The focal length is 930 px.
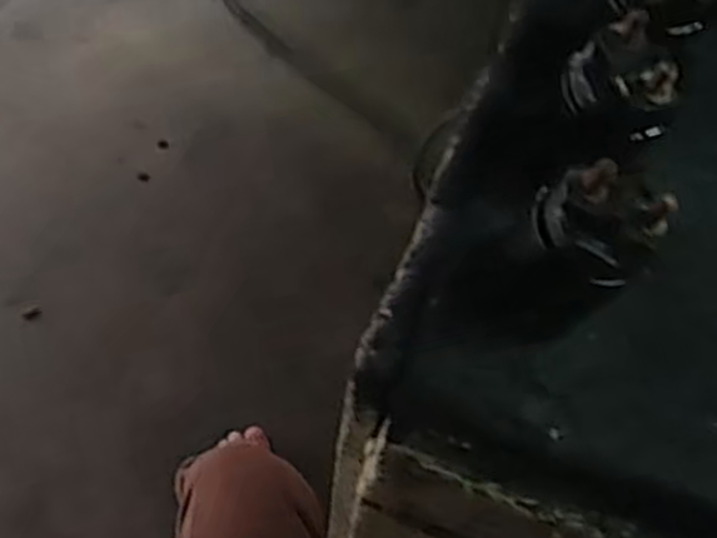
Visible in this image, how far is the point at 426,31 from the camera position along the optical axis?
1.902 meters

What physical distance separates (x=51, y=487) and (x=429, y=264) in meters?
1.023

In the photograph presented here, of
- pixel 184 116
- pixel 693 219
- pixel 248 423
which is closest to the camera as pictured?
pixel 693 219

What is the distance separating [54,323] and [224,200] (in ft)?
1.061

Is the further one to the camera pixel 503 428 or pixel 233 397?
pixel 233 397

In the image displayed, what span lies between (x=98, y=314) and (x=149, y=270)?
10.4cm

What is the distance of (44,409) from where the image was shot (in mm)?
1342

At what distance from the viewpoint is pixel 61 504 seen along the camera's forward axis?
1.266 m

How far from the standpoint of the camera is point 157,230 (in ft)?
4.808

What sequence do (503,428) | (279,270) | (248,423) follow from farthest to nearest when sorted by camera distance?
(279,270), (248,423), (503,428)

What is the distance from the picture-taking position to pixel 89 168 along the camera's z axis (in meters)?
1.505

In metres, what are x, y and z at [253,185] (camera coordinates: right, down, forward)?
(-0.170, -0.134, 1.496)

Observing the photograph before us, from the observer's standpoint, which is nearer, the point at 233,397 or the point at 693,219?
the point at 693,219

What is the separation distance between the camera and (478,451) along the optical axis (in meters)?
0.394

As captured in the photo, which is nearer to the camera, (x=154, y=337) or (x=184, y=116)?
(x=154, y=337)

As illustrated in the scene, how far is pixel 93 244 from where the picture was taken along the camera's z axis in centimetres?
143.2

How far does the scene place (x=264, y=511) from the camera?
2.127 feet

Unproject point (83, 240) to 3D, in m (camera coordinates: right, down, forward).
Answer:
(-0.425, -0.043, 1.430)

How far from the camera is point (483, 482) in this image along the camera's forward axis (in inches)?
15.69

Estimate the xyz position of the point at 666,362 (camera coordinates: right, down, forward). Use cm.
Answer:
(13.6, 4.1, 41.3)

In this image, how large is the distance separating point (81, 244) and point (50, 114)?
27.1 centimetres

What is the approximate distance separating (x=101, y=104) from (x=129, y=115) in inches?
2.12

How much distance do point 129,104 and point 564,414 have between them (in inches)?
51.86
